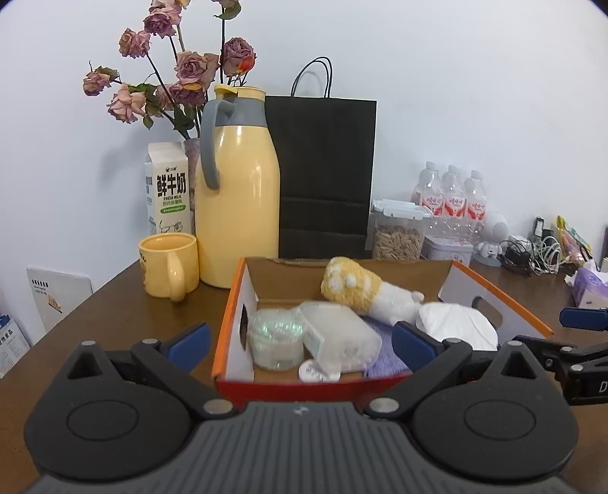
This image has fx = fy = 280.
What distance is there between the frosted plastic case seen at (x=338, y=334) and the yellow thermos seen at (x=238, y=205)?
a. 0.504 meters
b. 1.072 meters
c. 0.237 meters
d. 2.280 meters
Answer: c.
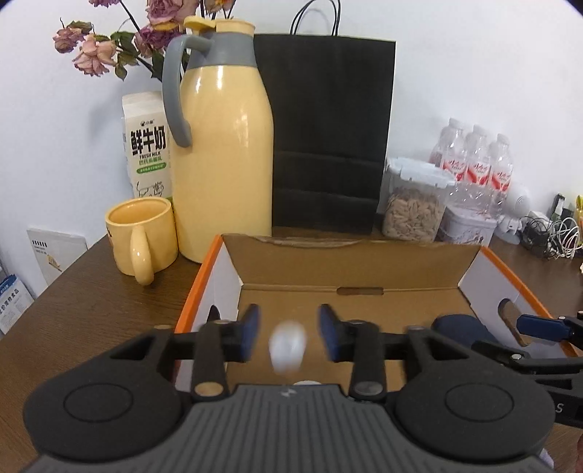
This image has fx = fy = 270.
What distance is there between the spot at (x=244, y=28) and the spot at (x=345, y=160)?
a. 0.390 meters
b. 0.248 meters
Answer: b.
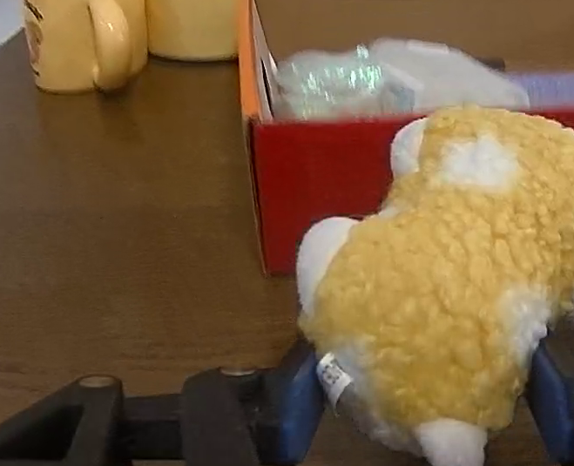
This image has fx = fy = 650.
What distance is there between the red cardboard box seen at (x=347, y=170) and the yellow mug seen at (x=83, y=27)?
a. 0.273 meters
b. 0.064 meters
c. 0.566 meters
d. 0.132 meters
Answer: a.
